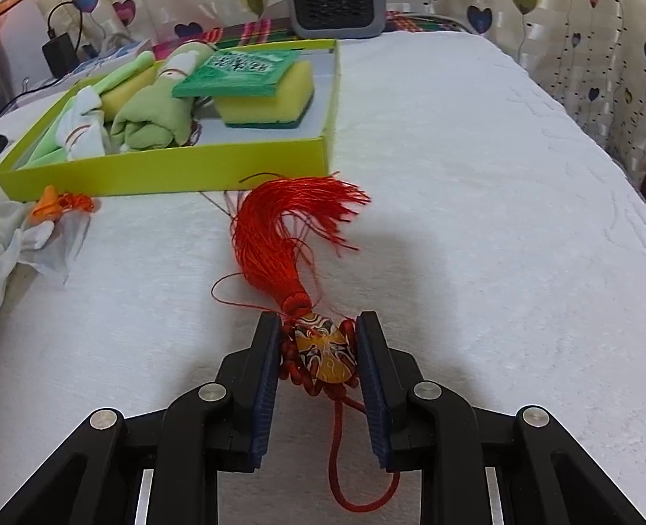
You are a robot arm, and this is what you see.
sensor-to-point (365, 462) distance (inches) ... 4.4
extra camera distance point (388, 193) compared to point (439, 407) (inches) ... 4.6
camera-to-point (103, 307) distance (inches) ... 6.2
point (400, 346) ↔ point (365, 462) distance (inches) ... 1.9
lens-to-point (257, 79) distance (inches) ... 8.1
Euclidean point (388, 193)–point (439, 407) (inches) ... 5.3
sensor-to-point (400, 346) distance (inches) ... 5.4
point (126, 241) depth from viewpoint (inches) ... 7.3
